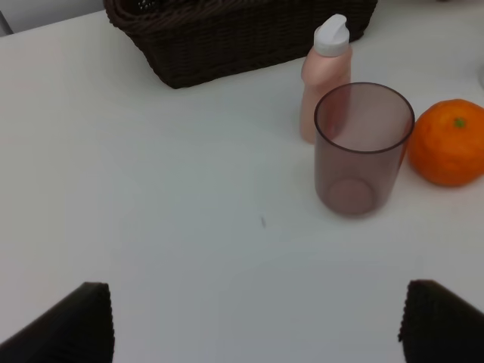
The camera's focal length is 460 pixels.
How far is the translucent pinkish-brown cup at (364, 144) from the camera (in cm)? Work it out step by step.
Real size ≈ 10.6 cm
Endpoints: (364, 83), (364, 213)
Apparent size = 213 - 83 = 130 px
Distance = focal length * real size / apparent size = 460 * 10.6 / 130 = 37.5 cm
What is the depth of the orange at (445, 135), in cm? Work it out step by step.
Real size ≈ 7.4 cm
Endpoints: (445, 100), (445, 185)
Apparent size = 185 - 100 = 85 px
Distance = focal length * real size / apparent size = 460 * 7.4 / 85 = 40.0 cm
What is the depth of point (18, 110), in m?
0.499
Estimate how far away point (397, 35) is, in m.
0.534
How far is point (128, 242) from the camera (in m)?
0.400
